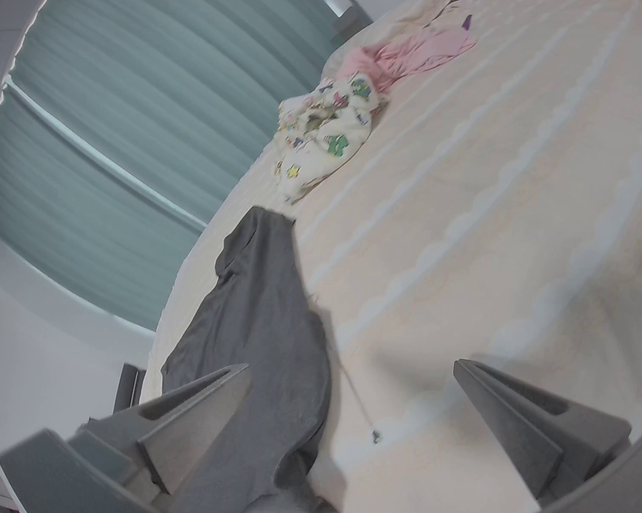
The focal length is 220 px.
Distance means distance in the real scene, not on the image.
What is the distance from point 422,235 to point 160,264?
2.282 meters

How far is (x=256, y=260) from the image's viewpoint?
33.3 cm

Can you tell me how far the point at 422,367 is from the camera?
4.28 inches

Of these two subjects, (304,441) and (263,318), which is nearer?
(304,441)

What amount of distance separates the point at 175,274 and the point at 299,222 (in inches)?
83.18

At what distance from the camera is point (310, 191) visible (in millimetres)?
344

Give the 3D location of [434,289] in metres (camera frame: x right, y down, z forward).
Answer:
(0.071, 0.021, 0.127)

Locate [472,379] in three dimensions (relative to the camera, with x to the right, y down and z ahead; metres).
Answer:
(0.057, 0.048, 0.067)

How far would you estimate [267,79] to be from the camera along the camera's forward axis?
1240mm

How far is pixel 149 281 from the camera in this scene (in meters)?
1.894

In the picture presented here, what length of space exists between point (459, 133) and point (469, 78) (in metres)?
0.125

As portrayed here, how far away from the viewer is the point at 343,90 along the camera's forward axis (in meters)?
0.293

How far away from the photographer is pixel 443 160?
0.171 meters

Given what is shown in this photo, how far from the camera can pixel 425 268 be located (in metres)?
0.140

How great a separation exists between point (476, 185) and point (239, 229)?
1.362 ft

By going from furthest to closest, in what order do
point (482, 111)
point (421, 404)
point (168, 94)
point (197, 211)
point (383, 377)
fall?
1. point (197, 211)
2. point (168, 94)
3. point (482, 111)
4. point (383, 377)
5. point (421, 404)

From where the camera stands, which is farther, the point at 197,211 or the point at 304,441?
the point at 197,211

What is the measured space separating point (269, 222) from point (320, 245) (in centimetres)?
15.0

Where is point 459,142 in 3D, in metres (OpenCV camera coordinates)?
(0.125, -0.106, 0.166)

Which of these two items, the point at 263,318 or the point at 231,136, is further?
the point at 231,136

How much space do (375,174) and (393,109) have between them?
0.159m

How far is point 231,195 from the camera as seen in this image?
1.136m

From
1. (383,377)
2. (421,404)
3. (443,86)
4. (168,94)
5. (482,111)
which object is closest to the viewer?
(421,404)
